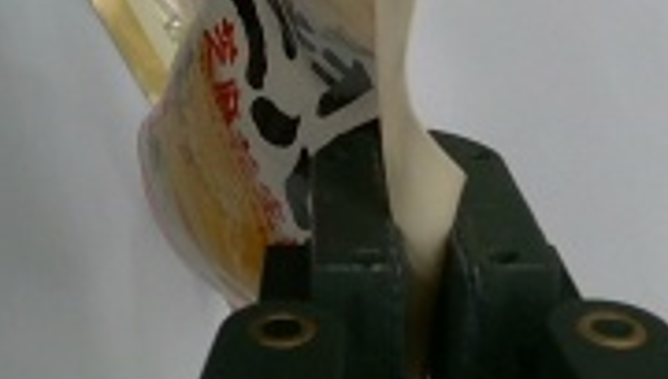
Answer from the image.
more distant of point (447, 124) / point (640, 325)	point (447, 124)
more distant of point (128, 254) / point (640, 120)	point (640, 120)
point (617, 157) camera depth	28.4 centimeters
range to point (521, 61)	28.4 centimeters
